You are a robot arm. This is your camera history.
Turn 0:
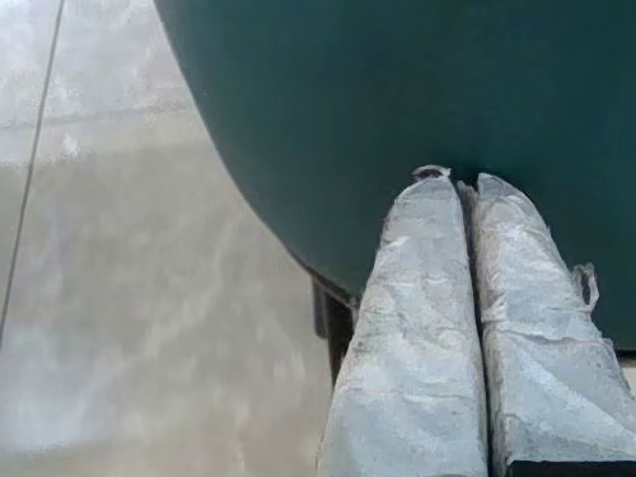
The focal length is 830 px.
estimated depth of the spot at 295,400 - 0.80m.
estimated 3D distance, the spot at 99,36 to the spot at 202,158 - 0.30m.
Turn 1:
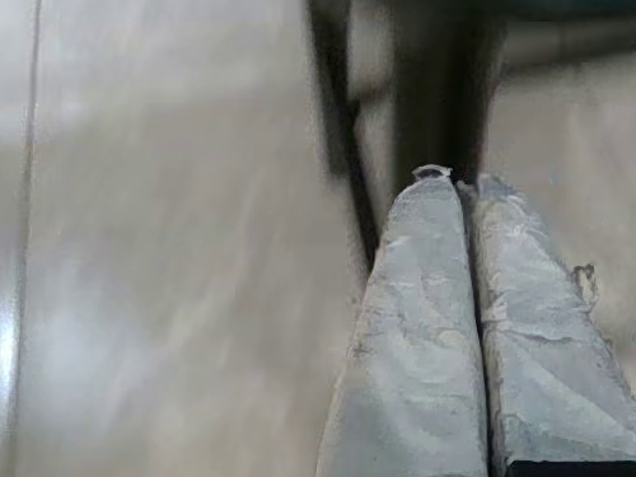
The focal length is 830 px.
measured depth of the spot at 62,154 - 0.93m.
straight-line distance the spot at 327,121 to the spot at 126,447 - 0.34m.
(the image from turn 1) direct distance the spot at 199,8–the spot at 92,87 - 0.16m.
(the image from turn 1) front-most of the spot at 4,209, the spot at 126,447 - The spot at 126,447.
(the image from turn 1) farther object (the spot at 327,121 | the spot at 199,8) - The spot at 199,8.
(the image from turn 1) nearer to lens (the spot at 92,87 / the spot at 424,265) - The spot at 424,265.
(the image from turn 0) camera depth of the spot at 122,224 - 0.96m.
